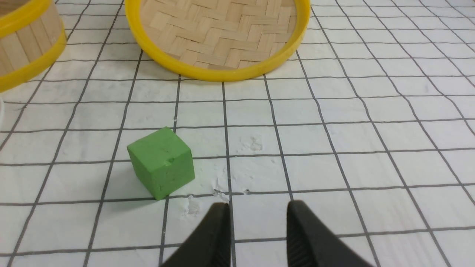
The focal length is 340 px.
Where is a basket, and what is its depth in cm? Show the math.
Location: (216, 40)
Edge pixels: (137, 40), (301, 40)
Apparent span = 301 - 137 = 164 px
Real span ~ 18.8 cm
Distance from the camera = focal length * real span / apparent span = 340 * 18.8 / 164 = 39.0 cm
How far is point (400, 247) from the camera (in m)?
0.236
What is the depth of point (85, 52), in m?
0.409
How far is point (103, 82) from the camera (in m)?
0.366
